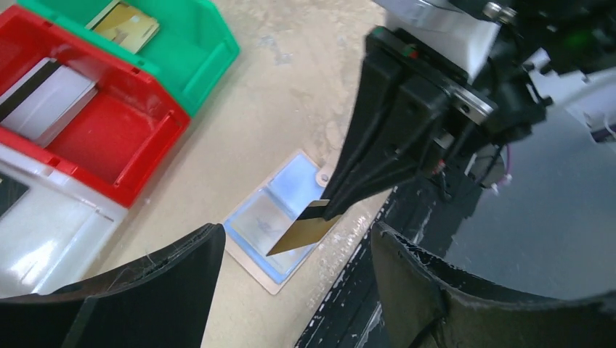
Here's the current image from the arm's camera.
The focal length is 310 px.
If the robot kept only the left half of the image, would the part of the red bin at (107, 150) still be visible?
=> yes
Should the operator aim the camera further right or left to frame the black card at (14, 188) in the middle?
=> left
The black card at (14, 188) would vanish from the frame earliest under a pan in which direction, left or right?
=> right
